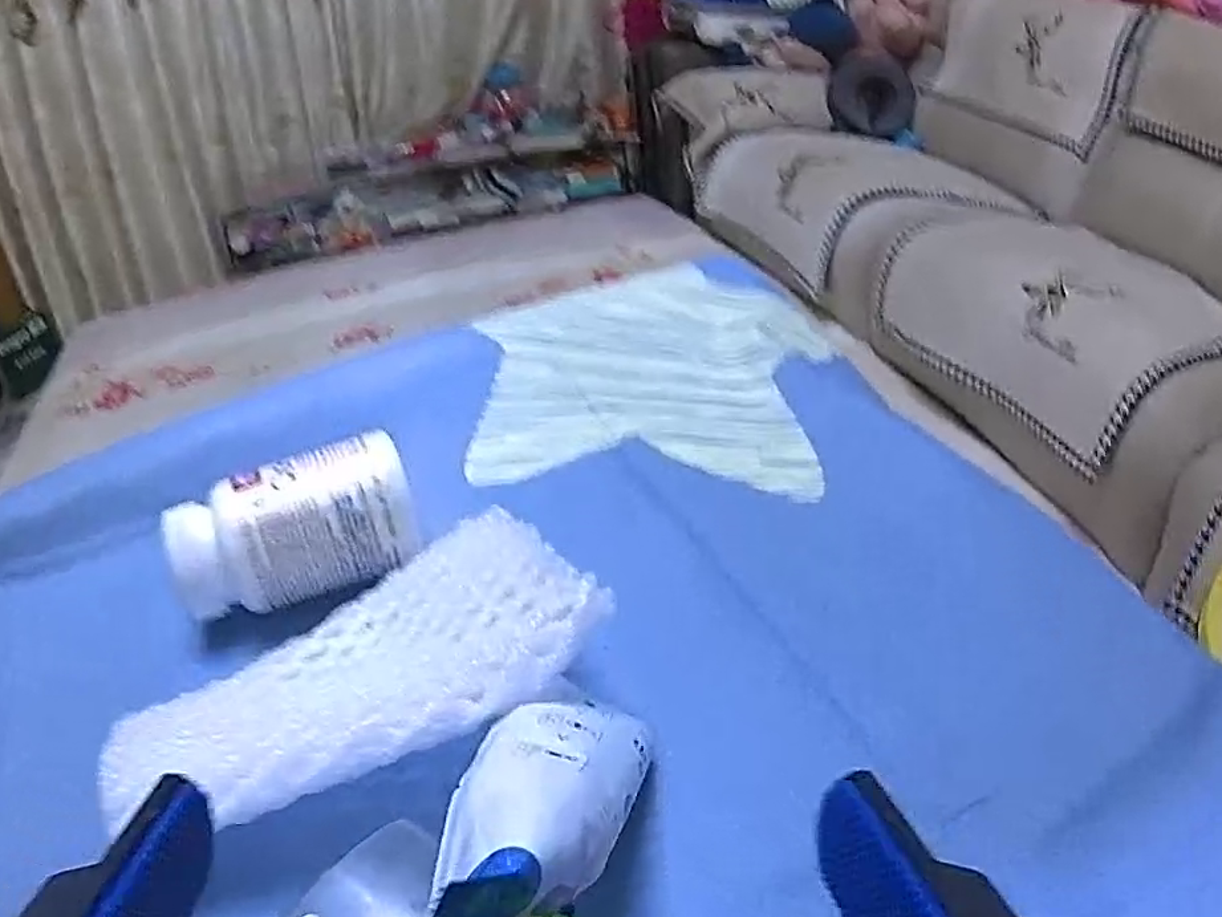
- Is pulling the white pouch at [560, 780] to the left in the photo a way to move it away from the white pill bottle at [295, 528]?
(A) yes (B) no
- (B)
- Cropping in from just one edge, from which edge, bottom or top, would the white pouch at [560, 780] survive longer than the white pill bottle at [295, 528]?
(A) top (B) bottom
- (A)
- Would the white pill bottle at [295, 528] be on the left or right hand side of a person looking over the camera's shoulder?
(A) left (B) right
- (A)
- If pixel size alone were used to judge real size, would that method overestimate or underestimate the white pouch at [560, 780] relative to the white pill bottle at [295, 528]?
(A) overestimate (B) underestimate
- (A)
